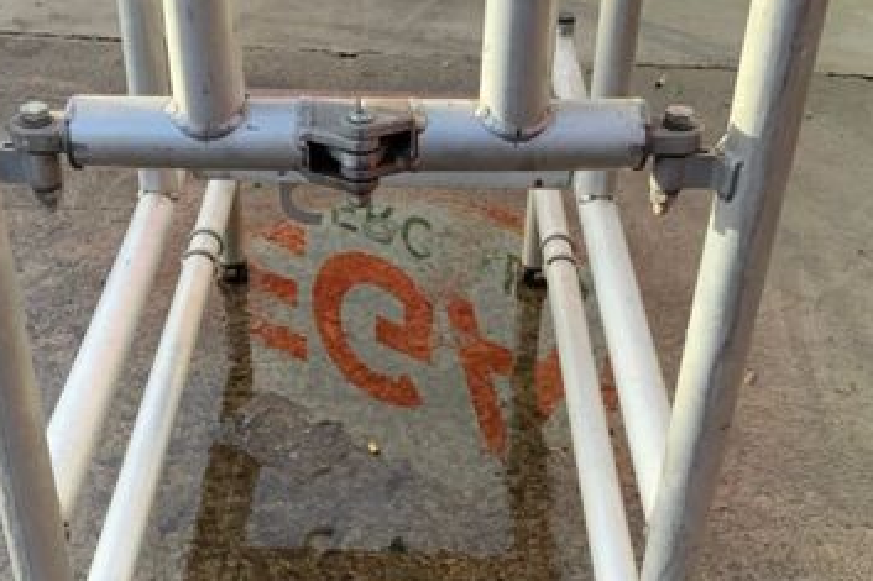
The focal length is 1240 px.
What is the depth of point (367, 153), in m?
0.873
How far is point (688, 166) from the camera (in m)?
0.910
